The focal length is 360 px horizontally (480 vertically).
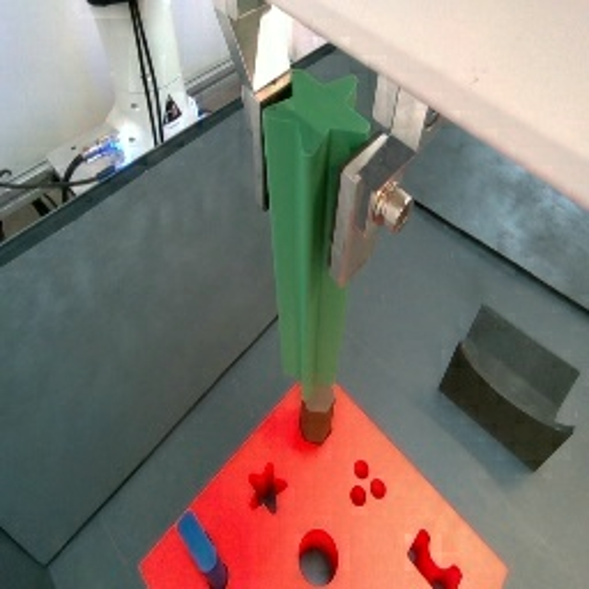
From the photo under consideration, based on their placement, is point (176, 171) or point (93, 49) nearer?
point (176, 171)

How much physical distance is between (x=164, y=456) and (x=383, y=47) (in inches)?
16.37

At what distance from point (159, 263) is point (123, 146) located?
0.26m

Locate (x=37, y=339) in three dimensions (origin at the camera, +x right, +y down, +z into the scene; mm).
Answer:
(-246, 31, 351)

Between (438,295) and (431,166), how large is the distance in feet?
0.62

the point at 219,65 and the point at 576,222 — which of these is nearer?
the point at 576,222

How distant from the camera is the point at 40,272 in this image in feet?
1.16

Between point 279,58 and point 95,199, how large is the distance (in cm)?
33.9

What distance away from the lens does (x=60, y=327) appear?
0.36m

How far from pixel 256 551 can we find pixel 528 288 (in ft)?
1.57

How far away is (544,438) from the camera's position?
37.1 centimetres

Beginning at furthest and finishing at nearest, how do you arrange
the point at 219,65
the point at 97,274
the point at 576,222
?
the point at 219,65
the point at 576,222
the point at 97,274

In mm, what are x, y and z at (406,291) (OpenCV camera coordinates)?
(177, -7, 537)

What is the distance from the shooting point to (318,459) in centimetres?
36.0

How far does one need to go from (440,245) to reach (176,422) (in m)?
0.45

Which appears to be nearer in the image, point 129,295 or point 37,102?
point 129,295

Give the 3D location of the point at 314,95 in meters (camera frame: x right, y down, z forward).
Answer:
(0.010, -0.056, 0.132)

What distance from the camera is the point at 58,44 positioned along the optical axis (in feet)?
2.31

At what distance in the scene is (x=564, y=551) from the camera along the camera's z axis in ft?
1.18

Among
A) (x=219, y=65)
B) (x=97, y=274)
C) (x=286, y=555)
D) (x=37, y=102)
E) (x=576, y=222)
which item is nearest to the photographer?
(x=286, y=555)

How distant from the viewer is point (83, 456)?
37.2 cm

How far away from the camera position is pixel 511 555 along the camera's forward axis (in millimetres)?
358

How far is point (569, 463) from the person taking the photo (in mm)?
404
